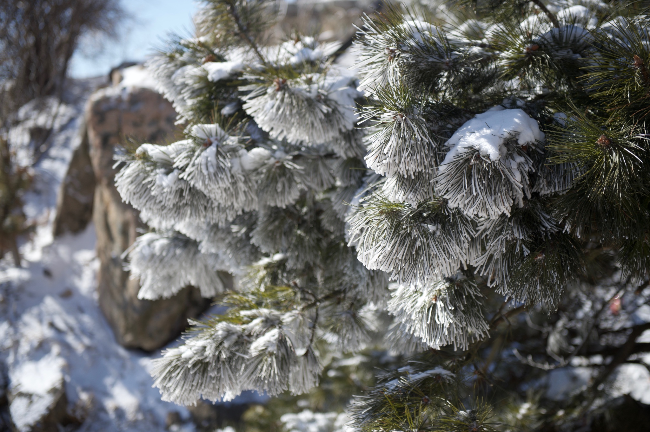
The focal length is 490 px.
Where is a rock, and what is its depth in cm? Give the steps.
Location: (125, 220)
Edge pixels: (117, 87), (142, 348)
Size in pixels = sqrt((142 - 117)**2 + (348 - 87)**2) = 262 px
Actual size ~ 170.0 cm
Distance from the camera = focal length * actual size / size in pixels = 490 * 170.0 / 262 = 317.9 cm
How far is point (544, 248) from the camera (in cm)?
116.4
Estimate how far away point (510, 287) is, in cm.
119.0
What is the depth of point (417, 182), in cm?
116.6
